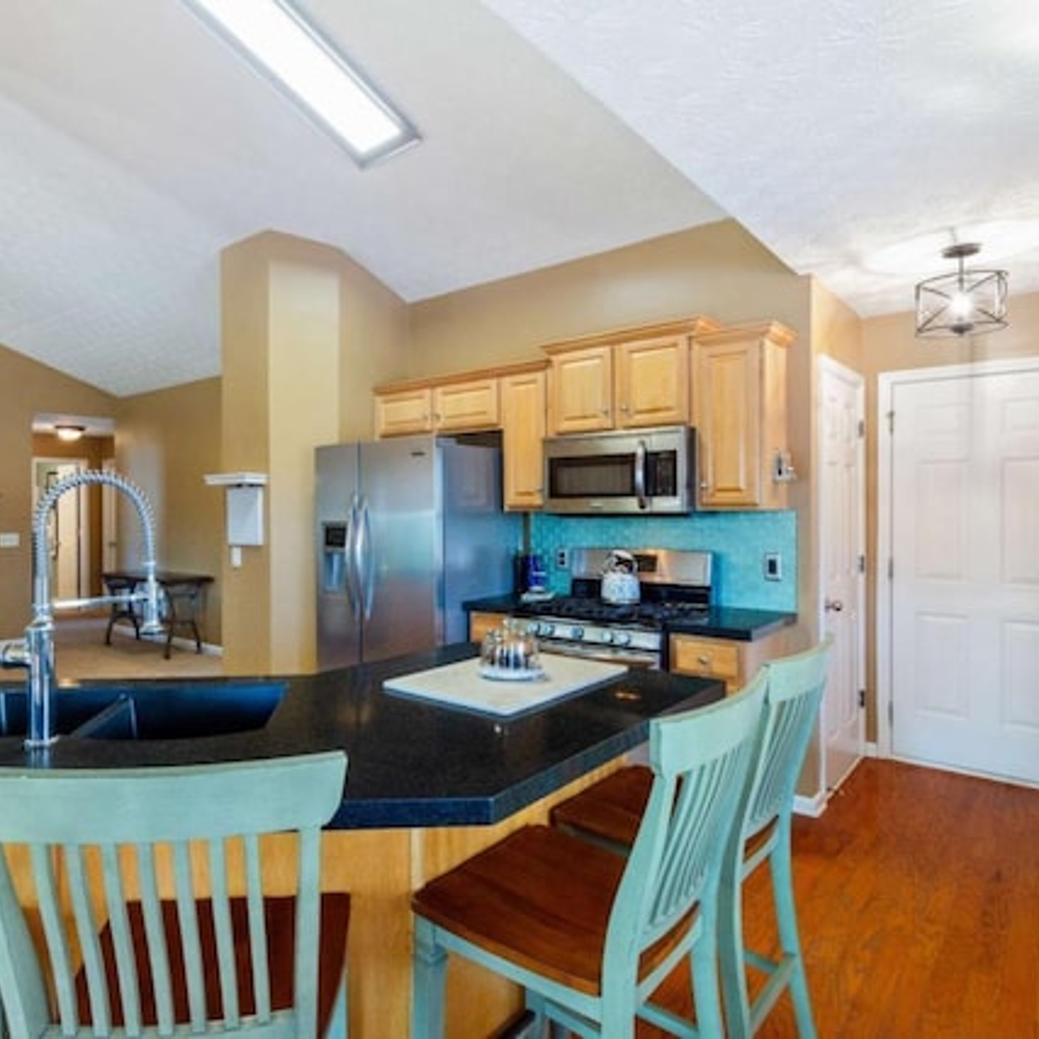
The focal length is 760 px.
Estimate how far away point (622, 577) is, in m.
3.82
